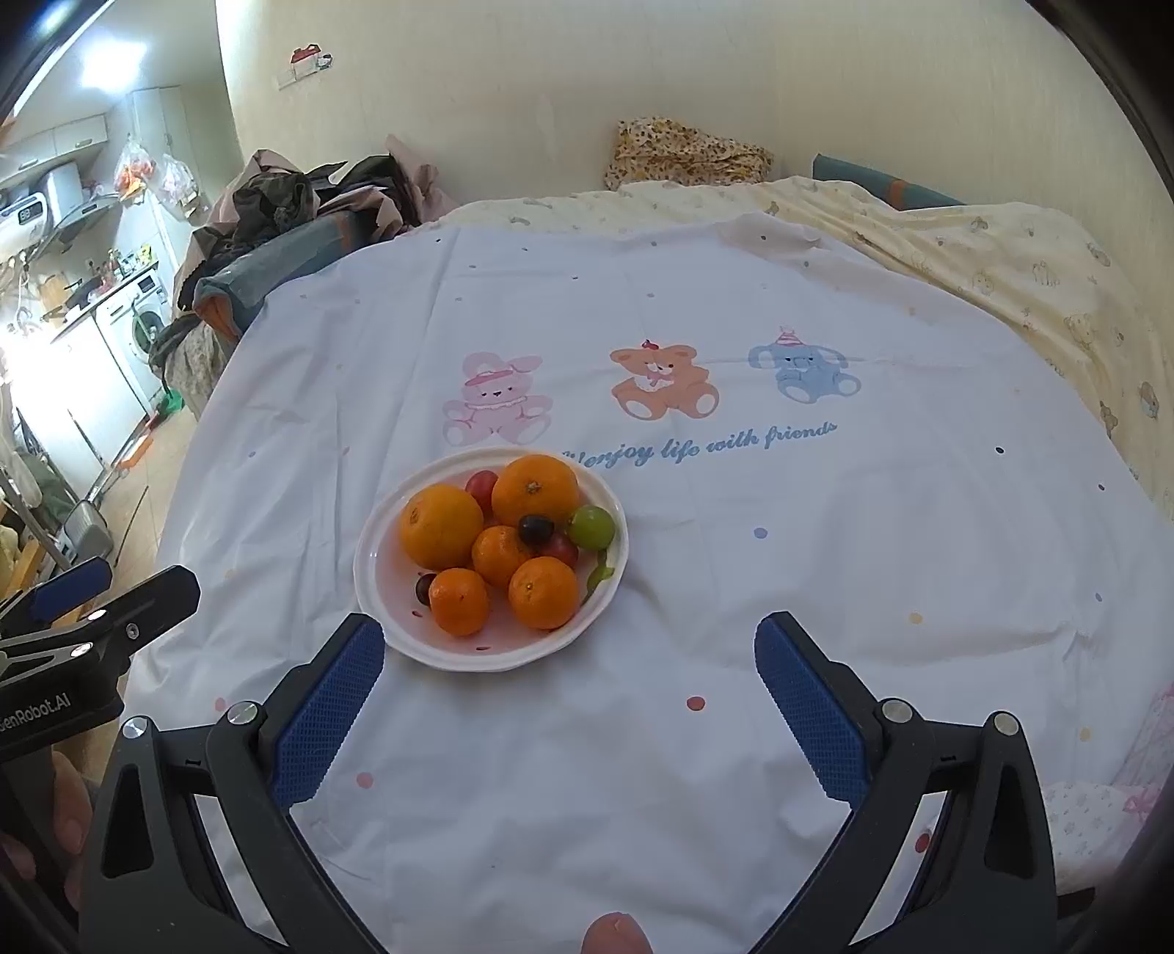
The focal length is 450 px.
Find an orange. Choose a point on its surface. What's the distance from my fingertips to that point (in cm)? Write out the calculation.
Where the fingertips would meet: at (573, 612), depth ≈ 12.9 cm
Orange: at (544, 588), depth ≈ 26.2 cm
Forward = object depth - fingertip depth = 26.2 - 12.9 = 13.3 cm
Right of the fingertips ≈ -1.6 cm
Down from the fingertips ≈ 2.2 cm
Distance = sqrt(forward^2 + right^2 + down^2) = sqrt(13.3^2 + (-1.6)^2 + 2.2^2) = 13.6 cm
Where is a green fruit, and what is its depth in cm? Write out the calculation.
Location: (593, 528)
Opposite edges: (570, 520), (614, 535)
Apparent span = sqrt((614 - 570)^2 + (535 - 520)^2) = 46 px
True span ≈ 3.1 cm
Depth = focal length * true span / apparent span = 450 * 3.1 / 46 = 30.3 cm
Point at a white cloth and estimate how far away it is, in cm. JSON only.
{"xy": [952, 525], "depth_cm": 26.1}
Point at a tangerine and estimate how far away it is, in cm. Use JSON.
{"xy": [458, 597], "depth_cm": 26.5}
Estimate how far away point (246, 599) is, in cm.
28.5
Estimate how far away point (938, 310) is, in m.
0.47
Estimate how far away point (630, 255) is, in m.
0.70
